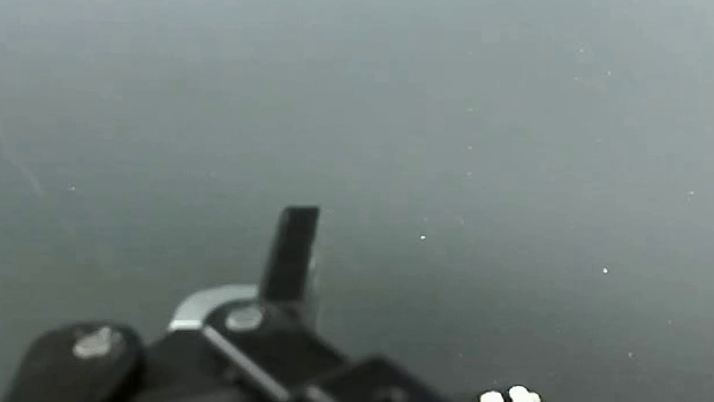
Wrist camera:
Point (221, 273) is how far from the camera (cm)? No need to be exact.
58 centimeters
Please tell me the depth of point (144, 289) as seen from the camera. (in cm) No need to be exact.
59 centimeters
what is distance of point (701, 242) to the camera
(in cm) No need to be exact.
54 centimeters
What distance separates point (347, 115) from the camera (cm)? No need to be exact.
55 centimeters
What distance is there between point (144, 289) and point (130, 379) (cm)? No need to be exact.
50 centimeters
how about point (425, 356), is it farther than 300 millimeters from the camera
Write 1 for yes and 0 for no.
1
